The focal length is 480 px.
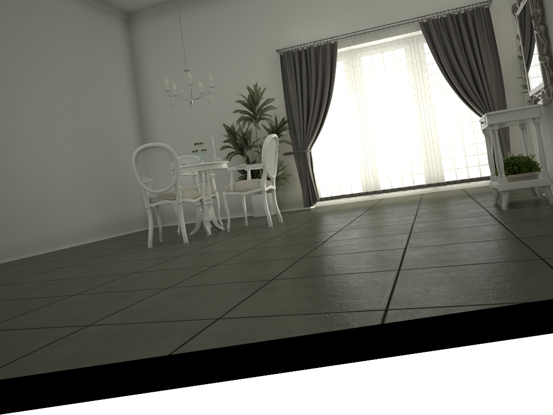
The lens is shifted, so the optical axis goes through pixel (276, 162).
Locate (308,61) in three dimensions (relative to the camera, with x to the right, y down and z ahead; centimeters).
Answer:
(51, -162, 766)

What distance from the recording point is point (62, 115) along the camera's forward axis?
22.9 feet

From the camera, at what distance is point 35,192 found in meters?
6.31

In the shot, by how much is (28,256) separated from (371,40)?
19.0ft

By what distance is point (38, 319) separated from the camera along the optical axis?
2196mm

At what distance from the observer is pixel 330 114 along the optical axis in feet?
25.3

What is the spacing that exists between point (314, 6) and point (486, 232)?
19.2 feet

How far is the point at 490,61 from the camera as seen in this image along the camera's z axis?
6805 mm

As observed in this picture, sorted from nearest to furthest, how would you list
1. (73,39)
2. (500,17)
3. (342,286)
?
(342,286)
(500,17)
(73,39)

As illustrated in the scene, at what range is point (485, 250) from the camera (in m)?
2.33

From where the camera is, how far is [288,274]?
242cm

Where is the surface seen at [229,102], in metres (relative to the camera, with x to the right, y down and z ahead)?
(-0.82, -1.05, 8.32)

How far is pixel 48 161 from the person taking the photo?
6.62 meters

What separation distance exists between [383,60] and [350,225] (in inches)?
154

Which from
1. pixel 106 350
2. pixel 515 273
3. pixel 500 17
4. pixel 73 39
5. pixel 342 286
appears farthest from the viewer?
pixel 73 39

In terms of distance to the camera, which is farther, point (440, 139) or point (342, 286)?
point (440, 139)

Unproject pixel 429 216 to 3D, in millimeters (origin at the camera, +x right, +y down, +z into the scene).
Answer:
(1340, 474, 4187)

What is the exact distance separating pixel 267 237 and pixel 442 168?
12.6ft

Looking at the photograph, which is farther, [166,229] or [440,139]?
[166,229]

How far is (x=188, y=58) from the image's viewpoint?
8.58 m

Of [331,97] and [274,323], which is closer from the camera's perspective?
[274,323]

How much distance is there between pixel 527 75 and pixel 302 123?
380cm

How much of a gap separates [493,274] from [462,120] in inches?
223
